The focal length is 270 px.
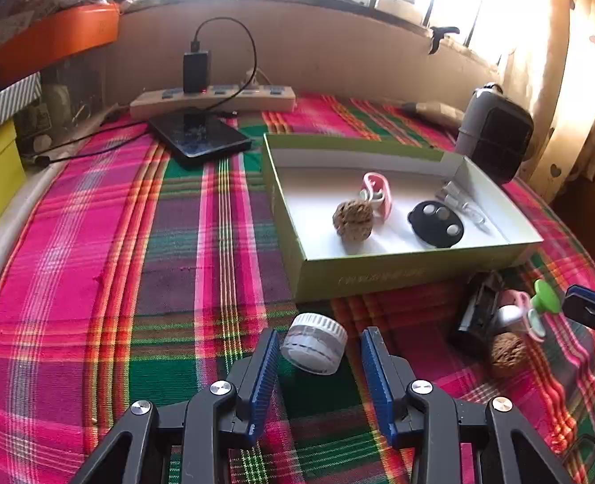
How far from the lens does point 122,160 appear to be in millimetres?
243

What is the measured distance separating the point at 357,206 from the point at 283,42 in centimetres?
46.2

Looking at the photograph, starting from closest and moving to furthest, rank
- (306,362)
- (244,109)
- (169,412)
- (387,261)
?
(169,412) < (306,362) < (387,261) < (244,109)

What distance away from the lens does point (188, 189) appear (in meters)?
0.214

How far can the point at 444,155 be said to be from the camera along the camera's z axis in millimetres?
274

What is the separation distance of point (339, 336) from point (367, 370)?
0.76 inches

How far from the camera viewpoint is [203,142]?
10.18 inches

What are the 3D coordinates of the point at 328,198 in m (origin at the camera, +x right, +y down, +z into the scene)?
(0.025, -0.036, 0.224)

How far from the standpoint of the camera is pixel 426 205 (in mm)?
208

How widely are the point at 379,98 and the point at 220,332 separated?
1.989ft

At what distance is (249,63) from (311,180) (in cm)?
38.6

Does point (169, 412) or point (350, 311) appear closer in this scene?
point (169, 412)

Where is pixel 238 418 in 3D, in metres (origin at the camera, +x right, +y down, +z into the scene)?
(-0.019, 0.051, 0.067)

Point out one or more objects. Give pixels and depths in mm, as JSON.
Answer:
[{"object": "small white jar", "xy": [314, 343], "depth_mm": 109}, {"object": "power strip", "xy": [213, 99], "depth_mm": 347}, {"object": "plaid-covered bench", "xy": [98, 275], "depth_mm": 143}, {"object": "phone", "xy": [200, 139], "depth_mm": 263}, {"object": "pink clip", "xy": [379, 189], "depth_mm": 225}, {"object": "open green-walled box", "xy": [409, 270], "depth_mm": 151}]

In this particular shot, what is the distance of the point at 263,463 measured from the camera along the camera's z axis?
88mm

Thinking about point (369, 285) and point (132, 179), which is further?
point (132, 179)

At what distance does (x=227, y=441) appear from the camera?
61 millimetres

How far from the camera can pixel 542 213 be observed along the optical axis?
31.9 cm
